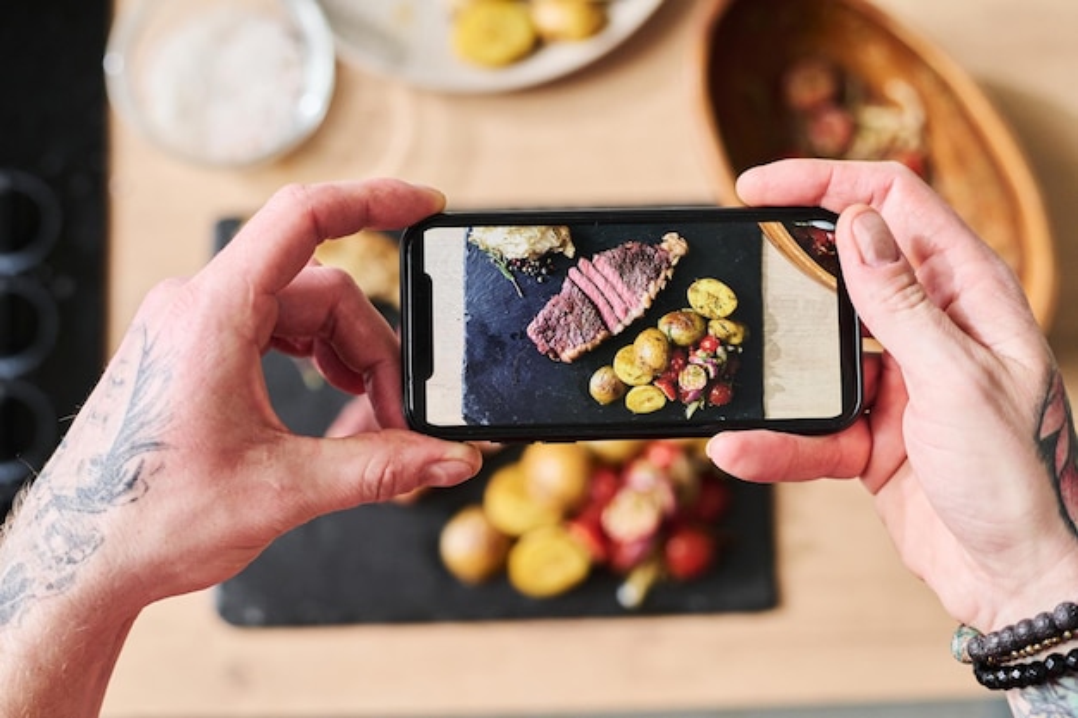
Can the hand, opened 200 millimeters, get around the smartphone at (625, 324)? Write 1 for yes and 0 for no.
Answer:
1
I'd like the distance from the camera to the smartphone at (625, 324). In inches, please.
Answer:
24.0 inches
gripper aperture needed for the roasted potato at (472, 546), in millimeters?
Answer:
34 millimeters
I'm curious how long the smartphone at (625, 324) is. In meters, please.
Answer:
0.168 meters
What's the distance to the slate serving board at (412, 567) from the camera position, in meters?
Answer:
0.778 meters
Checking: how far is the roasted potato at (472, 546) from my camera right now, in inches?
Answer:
29.9 inches
